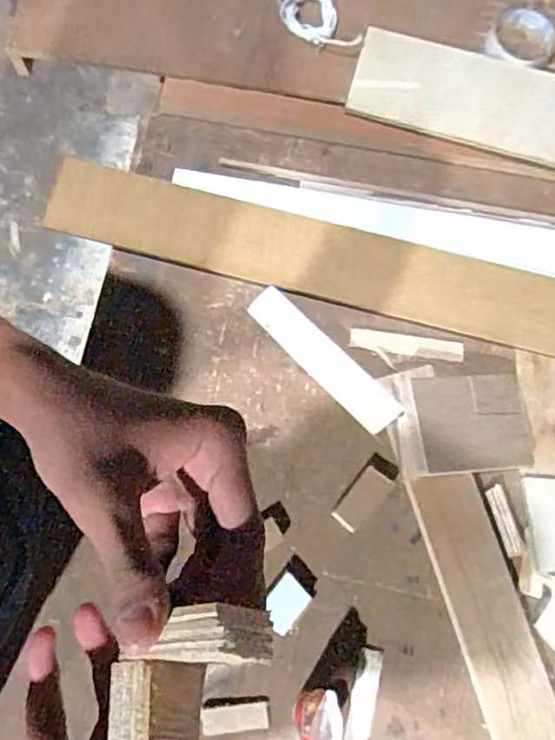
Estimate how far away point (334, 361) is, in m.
0.679
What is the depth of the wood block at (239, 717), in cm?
58.8
